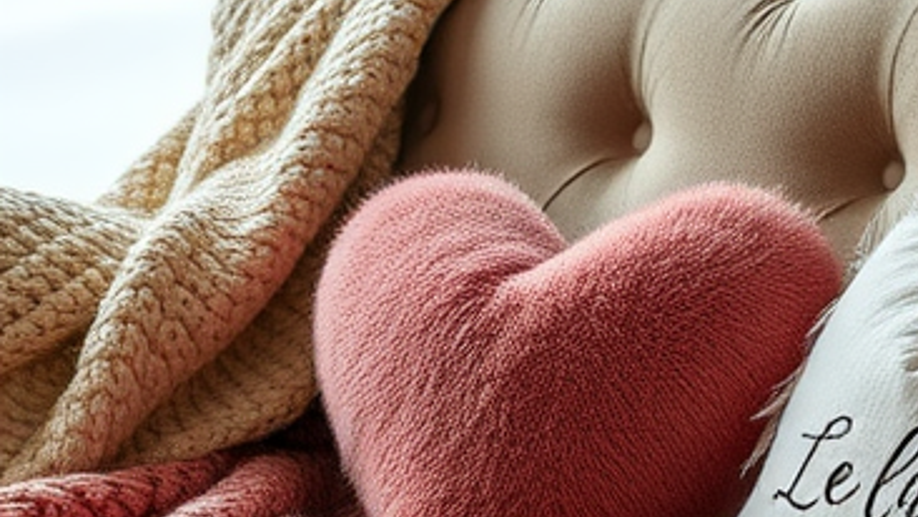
Along the camera's viewing axis, the tufted sofa backrest is 3.3 m out.
In camera coordinates, point (354, 53) has a depth of 3.6 m.
From the lens, the fuzzy pink pillow at (558, 377) is about 3.1 m away.
Relative to the camera, point (548, 455) sits at a depth of 3.1 m.
In this image, the depth of point (63, 498) is roughly 3.3 m.
In camera coordinates, point (31, 227) has a depth of 3.5 m.
